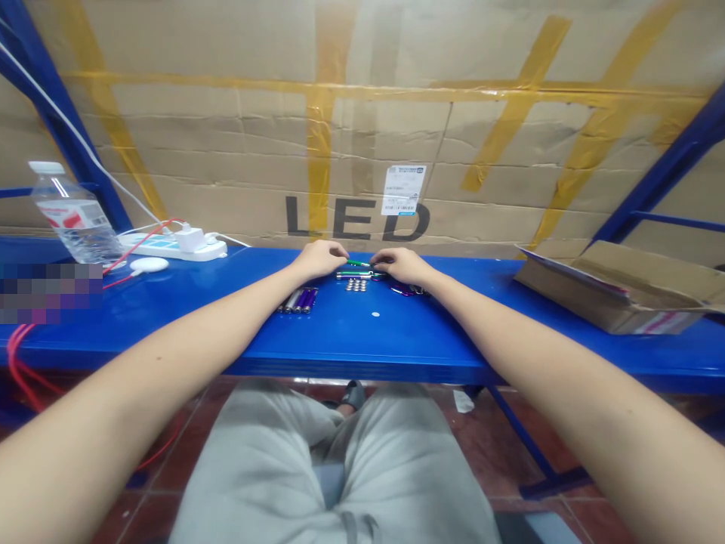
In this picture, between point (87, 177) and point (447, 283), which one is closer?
point (447, 283)

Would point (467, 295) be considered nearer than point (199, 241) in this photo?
Yes

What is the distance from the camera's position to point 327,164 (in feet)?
1.538

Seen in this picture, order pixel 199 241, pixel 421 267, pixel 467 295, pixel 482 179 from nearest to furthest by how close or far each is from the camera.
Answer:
pixel 467 295, pixel 421 267, pixel 199 241, pixel 482 179

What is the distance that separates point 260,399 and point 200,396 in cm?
79.0

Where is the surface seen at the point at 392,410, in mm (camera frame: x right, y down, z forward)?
(58, 373, 493)

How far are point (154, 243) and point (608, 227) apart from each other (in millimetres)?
1025

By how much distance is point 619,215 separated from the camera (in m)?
0.597

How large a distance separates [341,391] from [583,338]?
946 millimetres

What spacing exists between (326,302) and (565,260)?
1.657ft

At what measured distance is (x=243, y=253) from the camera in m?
0.557

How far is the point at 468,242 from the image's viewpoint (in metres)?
0.614

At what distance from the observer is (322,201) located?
0.526 meters

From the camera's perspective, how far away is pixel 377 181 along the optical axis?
502 millimetres

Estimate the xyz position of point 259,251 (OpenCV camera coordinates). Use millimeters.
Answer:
(-267, -71, 586)

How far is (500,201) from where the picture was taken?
0.554 metres

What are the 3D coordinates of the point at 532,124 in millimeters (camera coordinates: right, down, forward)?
(291, -340, 451)

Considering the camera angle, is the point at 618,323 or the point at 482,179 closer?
the point at 618,323

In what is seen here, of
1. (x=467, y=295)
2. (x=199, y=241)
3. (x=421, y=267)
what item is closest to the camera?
(x=467, y=295)

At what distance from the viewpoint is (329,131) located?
17.02 inches

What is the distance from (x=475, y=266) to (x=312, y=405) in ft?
2.153

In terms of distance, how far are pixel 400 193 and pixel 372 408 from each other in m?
0.629

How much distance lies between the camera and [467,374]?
51.5cm
